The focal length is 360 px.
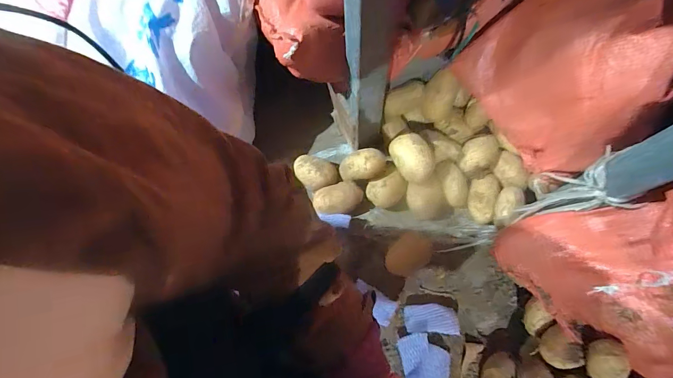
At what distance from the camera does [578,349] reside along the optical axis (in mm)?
545

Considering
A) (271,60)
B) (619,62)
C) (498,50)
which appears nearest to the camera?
(619,62)

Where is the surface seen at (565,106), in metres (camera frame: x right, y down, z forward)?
(0.324, -0.117, 0.504)

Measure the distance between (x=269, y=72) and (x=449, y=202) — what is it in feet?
1.545

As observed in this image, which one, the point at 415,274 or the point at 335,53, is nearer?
the point at 335,53

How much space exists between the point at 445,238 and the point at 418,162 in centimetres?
16.6

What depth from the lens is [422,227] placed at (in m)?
0.717

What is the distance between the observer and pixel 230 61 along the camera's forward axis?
65.5cm

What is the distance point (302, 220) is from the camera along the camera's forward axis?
0.337 m

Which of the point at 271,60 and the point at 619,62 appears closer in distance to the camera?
the point at 619,62

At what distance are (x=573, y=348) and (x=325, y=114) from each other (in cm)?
65.7

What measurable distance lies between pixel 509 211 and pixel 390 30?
0.393 m

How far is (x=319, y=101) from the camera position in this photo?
842 mm

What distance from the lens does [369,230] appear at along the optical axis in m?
0.725

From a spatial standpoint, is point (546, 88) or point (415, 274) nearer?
point (546, 88)

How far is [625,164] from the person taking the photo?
42.6cm

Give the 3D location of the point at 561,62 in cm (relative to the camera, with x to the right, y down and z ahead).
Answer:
(30.4, -17.2, 48.4)

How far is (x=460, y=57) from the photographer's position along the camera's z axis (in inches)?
22.93

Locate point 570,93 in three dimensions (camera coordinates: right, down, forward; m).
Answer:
(0.320, -0.131, 0.489)

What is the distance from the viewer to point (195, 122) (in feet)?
0.783

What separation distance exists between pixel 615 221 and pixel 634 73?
20.1cm

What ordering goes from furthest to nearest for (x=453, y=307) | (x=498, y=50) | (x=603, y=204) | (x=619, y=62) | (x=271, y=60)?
(x=271, y=60) > (x=453, y=307) > (x=498, y=50) > (x=603, y=204) > (x=619, y=62)

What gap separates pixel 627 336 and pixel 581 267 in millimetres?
104
